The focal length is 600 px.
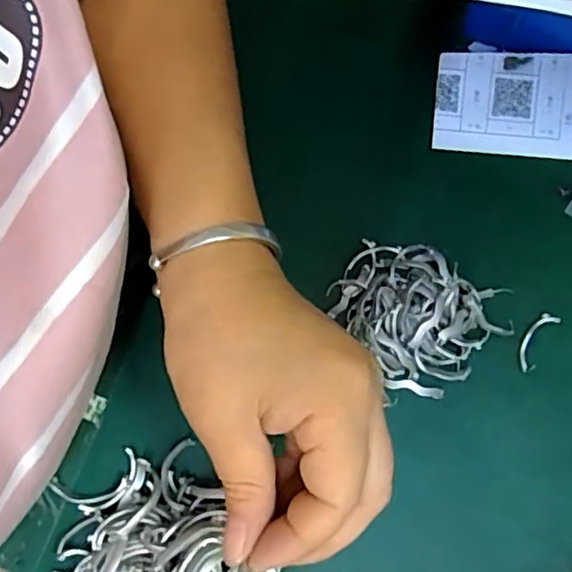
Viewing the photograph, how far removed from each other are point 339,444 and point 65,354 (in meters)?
0.10

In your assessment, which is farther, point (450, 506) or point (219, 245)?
point (450, 506)

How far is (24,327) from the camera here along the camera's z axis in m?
0.20

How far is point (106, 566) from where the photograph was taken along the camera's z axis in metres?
0.26

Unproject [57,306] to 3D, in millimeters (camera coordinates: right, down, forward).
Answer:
(-76, 7, 199)

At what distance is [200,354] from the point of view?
0.20 metres

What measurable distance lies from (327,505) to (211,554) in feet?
0.29

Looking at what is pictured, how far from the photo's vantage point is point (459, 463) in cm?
28.8

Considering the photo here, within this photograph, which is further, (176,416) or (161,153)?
(176,416)

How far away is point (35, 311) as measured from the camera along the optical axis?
19.6 centimetres

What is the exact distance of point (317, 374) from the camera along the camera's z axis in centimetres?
19.0

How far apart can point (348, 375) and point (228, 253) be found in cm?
6.1

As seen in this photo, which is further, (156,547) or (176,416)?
(176,416)

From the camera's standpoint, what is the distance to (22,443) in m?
0.21

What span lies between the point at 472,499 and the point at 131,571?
159 millimetres

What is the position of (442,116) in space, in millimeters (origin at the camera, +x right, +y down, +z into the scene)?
(85, -92, 325)

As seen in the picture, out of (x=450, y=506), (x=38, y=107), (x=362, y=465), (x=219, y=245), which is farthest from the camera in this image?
(x=450, y=506)

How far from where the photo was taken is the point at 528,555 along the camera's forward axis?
278mm

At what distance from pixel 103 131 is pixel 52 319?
0.07 m

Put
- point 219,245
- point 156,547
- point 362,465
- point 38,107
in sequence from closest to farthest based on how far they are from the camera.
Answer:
point 38,107, point 362,465, point 219,245, point 156,547

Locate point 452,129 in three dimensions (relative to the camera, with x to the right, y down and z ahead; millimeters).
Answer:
(91, -85, 325)

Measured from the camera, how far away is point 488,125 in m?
0.32

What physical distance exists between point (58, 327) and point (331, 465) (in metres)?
0.10
